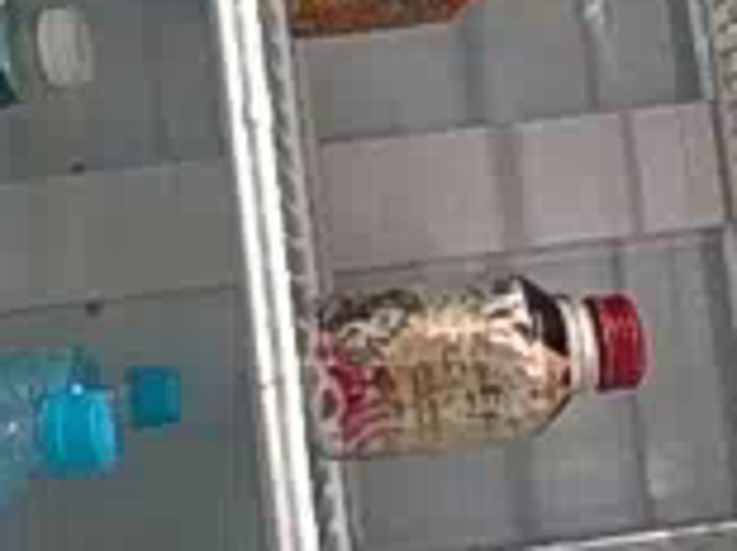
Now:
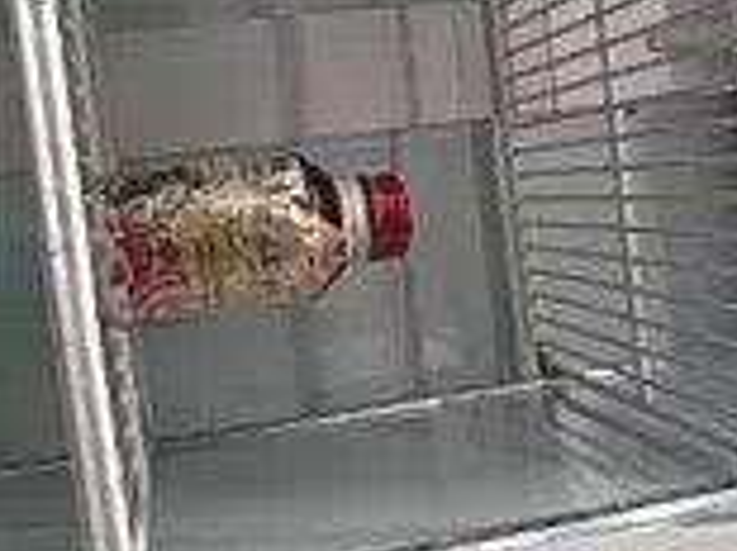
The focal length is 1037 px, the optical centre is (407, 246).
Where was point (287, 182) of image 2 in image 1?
[509, 307]
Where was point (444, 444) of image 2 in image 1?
out of view
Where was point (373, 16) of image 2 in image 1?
[593, 121]
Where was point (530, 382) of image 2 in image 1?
out of view
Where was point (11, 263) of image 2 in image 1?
[228, 375]
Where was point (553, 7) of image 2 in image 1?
out of view
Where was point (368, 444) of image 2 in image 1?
out of view
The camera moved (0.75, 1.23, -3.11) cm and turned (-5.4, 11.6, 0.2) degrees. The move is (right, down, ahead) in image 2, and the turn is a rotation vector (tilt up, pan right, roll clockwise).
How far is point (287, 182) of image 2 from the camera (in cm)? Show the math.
In image 1: (509, 307)
Lens distortion: small
Corrected for the turn = (509, 307) rotated by (5.4, -11.6, -0.2) degrees = (298, 209)
Disparity in y = 209 - 182 = 27 px
Pixels from centre = 209 - 246 = -37 px
Depth = (focal length * move down - pixels from centre * move ahead) / disparity = (1037 * 1.23 - (-37) * (-3.11)) / 27 = (1275.51 - 115.07) / 27 = 1160.44 / 27 = 43.0 cm
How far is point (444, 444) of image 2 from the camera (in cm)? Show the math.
In image 1: out of view, so can't triangulate
Depth ~ 62.6 cm
